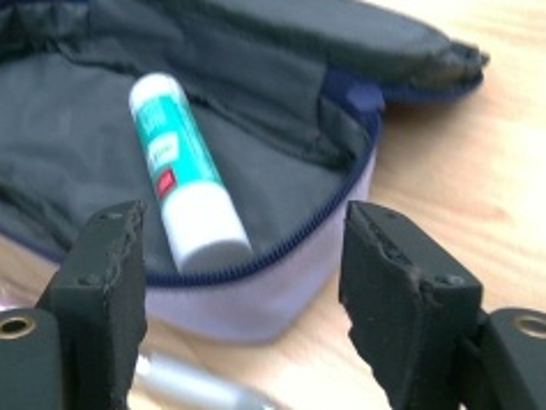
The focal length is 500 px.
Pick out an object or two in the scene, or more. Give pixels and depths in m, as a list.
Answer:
- open pouch [5,137]: 0.222 m

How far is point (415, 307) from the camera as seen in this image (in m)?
0.076

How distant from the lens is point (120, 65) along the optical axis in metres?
0.256

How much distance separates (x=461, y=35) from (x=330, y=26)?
0.344 feet

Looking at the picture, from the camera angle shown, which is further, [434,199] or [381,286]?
[434,199]

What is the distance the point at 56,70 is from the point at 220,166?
0.122 metres

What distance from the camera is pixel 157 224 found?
0.188 metres

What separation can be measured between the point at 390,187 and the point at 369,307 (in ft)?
0.417

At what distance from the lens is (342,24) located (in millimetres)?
213

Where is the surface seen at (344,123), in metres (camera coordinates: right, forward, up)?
(0.026, 0.195, 0.031)

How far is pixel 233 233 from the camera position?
159 mm

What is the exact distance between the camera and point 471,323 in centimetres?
7.6

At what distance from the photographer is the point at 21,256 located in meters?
0.194

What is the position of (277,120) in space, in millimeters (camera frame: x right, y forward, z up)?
(1, 223, 37)

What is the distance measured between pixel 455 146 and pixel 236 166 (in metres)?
0.093

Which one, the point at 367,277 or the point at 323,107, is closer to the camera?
the point at 367,277

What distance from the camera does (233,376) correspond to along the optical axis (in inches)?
6.41
